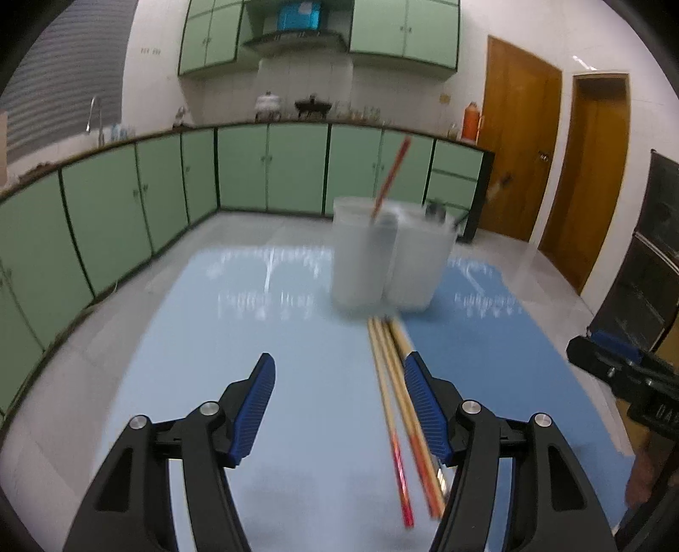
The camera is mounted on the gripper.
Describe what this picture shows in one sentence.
A gripper reaches over a blue-topped table with slim sticks and two white containers on it, in a kitchen with green cabinets and brown doors.
Please report the distance between the lens and the surface at (379, 143).
Roughly 1.59m.
What is the distance between the surface at (291, 304) and the wooden door near (522, 136), measured point to point?
Around 2.71m.
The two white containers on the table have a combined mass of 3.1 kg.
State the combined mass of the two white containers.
Their combined mass is 3.1 kg.
What is the distance between the camera and the surface at (147, 218)?
1.19m, roughly.
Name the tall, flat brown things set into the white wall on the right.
Wooden doors
Tell me the distance from the viewpoint to the wooden door near (522, 136).
That's 1.71m.
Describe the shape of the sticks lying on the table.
They are long, thin and straight.
